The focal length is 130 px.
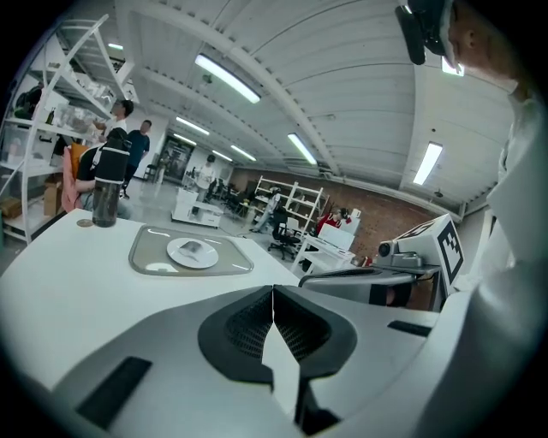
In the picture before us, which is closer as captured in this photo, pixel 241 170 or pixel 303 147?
pixel 303 147

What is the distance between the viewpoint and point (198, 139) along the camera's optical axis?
178.72 inches

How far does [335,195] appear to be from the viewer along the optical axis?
3.860m

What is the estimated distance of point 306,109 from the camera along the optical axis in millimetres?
1978

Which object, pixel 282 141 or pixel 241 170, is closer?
pixel 282 141

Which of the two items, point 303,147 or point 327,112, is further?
point 303,147

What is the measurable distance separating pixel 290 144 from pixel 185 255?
4.107 meters

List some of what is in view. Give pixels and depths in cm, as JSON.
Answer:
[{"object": "plate", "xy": [181, 255], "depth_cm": 30.6}]

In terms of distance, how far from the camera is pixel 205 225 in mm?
2636

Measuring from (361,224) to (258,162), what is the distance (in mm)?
4517

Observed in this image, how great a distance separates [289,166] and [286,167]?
453mm

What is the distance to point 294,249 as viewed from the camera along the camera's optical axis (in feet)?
11.214

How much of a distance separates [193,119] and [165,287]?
5797mm

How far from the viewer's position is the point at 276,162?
486.6 cm

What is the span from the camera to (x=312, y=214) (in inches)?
155.69

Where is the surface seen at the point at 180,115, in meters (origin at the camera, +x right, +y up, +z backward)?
(-3.360, 3.779, -3.314)

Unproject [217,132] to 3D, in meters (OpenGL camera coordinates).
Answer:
(-2.162, 3.449, -4.277)

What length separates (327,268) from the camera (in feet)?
4.854
